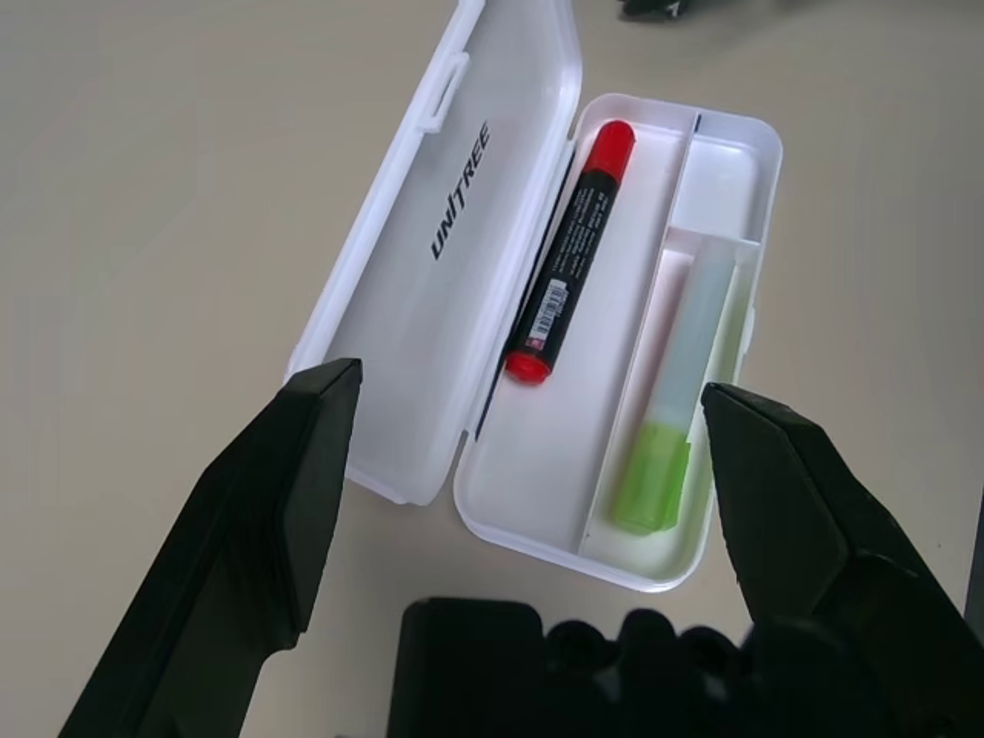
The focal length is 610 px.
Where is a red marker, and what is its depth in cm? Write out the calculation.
Location: (569, 254)
Endpoints: (551, 245), (593, 260)
Size in the image = √((593 − 551)² + (260 − 245)²) = 45 px
Actual size ≈ 1.7 cm
Depth = focal length × actual size ÷ size in the image = 610 × 1.7 ÷ 45 = 23.0 cm
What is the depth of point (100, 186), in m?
0.296
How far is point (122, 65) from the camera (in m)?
0.328
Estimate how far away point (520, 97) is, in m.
0.227
